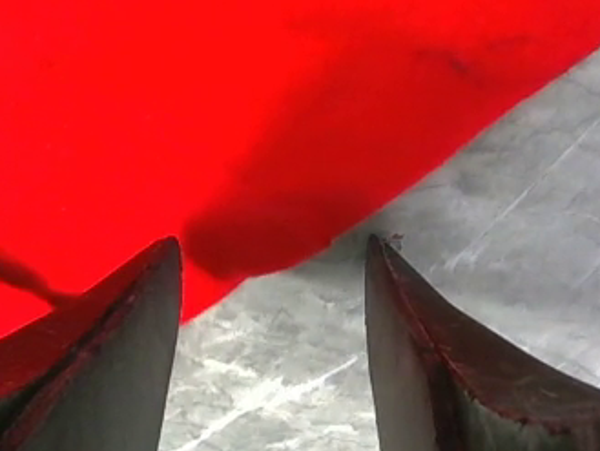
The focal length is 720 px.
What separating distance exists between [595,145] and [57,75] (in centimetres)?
9.8

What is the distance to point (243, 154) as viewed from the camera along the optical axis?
134mm

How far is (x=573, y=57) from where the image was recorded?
0.365 ft

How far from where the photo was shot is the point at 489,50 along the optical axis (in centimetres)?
11.2

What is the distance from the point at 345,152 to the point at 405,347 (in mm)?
45

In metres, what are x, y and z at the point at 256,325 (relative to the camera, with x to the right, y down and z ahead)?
(-0.010, 0.023, 0.172)

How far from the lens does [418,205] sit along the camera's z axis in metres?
0.14

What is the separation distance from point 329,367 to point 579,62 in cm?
9.5

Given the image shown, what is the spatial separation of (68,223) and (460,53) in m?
0.09

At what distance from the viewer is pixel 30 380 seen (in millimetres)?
78

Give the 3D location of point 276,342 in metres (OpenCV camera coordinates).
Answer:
(-0.006, 0.028, 0.175)

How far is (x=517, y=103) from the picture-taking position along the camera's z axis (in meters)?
0.12

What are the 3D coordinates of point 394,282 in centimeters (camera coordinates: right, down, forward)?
(1.5, 0.9, 11.8)

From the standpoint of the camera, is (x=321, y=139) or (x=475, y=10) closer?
(x=475, y=10)

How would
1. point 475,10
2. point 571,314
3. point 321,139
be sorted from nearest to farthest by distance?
point 475,10 < point 321,139 < point 571,314

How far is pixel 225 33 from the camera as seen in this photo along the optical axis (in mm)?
117

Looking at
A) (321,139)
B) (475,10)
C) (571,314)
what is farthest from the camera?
(571,314)

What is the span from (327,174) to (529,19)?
0.149 feet

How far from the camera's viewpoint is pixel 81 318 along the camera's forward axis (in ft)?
0.34

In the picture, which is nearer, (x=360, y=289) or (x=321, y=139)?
(x=321, y=139)

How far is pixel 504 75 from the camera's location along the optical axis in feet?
0.38
